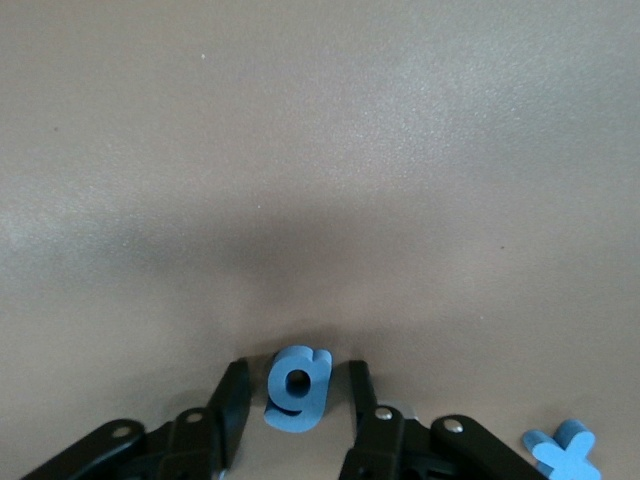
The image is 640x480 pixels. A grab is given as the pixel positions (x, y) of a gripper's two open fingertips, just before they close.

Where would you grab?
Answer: [[241, 373], [353, 397]]

